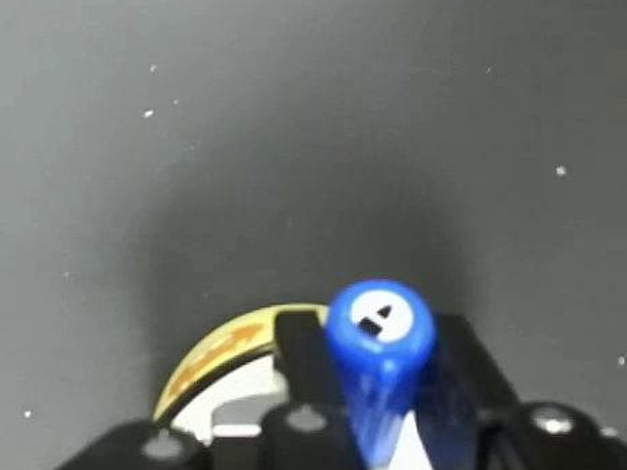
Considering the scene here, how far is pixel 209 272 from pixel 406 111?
75mm

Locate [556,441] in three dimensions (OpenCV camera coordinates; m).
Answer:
(0.030, 0.026, 0.127)

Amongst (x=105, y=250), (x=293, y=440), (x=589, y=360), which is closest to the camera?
(x=293, y=440)

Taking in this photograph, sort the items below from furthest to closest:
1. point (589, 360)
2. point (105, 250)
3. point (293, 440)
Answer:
point (589, 360) > point (105, 250) > point (293, 440)

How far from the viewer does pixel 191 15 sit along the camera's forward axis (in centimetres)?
29.3

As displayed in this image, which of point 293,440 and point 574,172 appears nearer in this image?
point 293,440

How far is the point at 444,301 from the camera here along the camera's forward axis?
1.011 feet

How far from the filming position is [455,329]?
163 mm

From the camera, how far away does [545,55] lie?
0.306m

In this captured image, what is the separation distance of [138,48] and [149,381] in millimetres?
100

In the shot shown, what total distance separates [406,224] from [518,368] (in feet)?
0.183

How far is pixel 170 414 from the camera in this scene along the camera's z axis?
0.703 feet

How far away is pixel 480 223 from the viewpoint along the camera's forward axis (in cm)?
30.8

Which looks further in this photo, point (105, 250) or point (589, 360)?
point (589, 360)

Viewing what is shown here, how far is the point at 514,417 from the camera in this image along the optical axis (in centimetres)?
13.4

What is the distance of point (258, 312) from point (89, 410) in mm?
60

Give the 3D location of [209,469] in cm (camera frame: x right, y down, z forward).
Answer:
(-1.3, 2.9, 12.2)

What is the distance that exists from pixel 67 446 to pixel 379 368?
16.8 centimetres

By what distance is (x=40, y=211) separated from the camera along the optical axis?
0.291 metres

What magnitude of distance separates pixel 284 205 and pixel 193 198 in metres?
0.027

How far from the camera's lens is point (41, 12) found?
11.31 inches

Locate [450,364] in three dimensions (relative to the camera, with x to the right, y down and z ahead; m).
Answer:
(0.020, 0.020, 0.154)
